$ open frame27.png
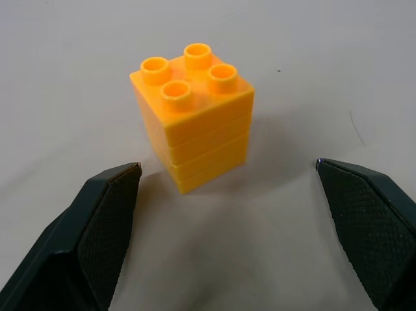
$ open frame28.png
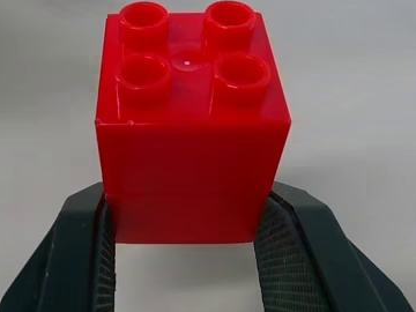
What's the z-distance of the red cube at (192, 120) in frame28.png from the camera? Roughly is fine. 7 centimeters
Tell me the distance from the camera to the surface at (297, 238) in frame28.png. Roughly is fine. 8 centimeters
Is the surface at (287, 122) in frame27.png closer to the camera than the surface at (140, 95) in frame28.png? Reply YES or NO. NO
